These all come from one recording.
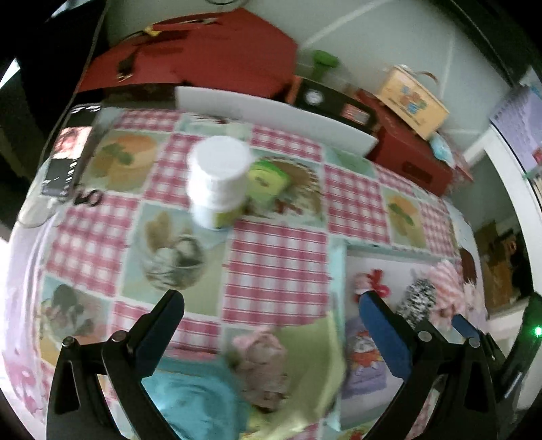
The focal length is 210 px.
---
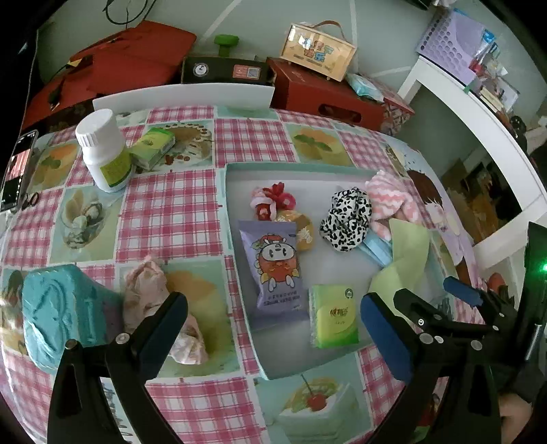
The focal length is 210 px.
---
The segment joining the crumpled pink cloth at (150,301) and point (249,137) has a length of 27 cm.
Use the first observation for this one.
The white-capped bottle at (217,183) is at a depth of 15 cm.
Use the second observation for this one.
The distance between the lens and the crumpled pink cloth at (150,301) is 15 cm.
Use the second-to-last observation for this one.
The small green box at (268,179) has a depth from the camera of 25 cm.
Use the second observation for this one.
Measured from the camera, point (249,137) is 31 cm away.
